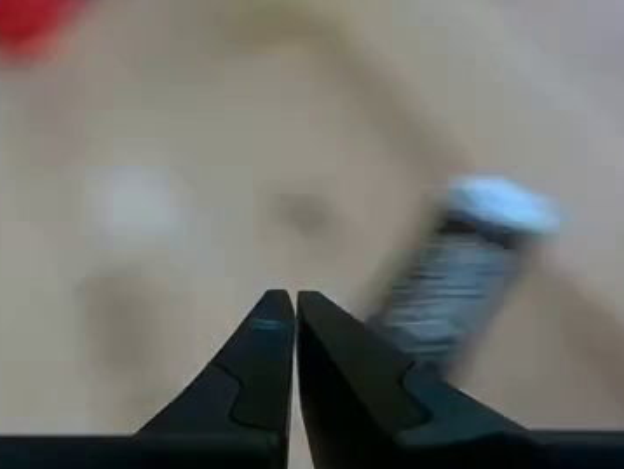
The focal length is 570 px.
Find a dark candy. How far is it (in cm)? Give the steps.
Position in the image: (459, 279)
Endpoints: (426, 240), (504, 295)
Apparent size = √((504 − 426)² + (295 − 240)²) = 95 px
True size ≈ 2.7 cm
Depth = focal length × true size / apparent size = 570 × 2.7 / 95 = 16.2 cm
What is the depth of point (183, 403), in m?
0.065
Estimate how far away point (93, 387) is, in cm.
18.1
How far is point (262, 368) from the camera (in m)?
0.074
